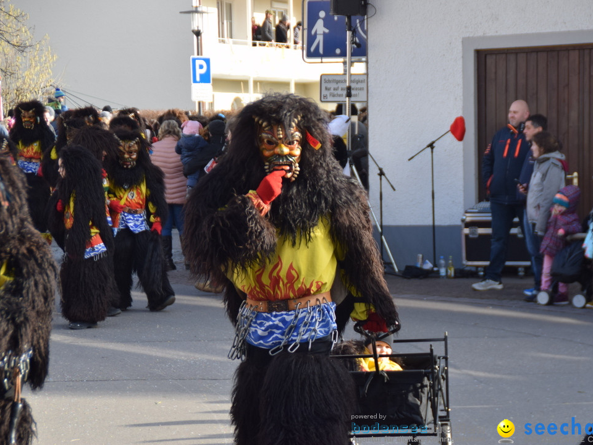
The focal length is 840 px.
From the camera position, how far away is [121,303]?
898cm

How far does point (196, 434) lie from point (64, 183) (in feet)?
11.4

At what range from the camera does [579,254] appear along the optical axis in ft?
25.9

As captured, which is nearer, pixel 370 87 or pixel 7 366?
pixel 7 366

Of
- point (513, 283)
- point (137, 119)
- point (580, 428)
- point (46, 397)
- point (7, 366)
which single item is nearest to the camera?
point (7, 366)

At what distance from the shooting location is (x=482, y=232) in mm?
9958

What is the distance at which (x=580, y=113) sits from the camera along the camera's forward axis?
392 inches

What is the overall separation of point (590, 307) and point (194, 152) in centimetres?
552

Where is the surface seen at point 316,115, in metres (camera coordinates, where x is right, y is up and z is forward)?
(0.09, 0.46, 3.67)

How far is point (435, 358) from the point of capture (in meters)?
3.49

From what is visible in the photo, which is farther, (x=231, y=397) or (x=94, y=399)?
(x=94, y=399)

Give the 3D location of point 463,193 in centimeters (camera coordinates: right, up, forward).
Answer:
(205, 35, 1032)

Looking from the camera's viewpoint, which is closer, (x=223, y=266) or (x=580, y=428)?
(x=223, y=266)

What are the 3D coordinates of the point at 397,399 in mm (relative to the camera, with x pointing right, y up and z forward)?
(413, -724, 3440)

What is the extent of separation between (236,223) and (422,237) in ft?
24.2

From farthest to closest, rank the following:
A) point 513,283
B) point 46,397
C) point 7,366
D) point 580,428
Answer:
point 513,283 > point 46,397 > point 580,428 > point 7,366

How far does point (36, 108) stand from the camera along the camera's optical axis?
1163 cm

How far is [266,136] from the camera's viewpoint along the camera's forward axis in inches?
139

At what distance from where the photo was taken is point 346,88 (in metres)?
11.0

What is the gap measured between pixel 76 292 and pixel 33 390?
4.36m

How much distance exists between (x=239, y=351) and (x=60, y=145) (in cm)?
644

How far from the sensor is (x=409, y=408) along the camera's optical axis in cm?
343

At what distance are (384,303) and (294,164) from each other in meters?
0.73
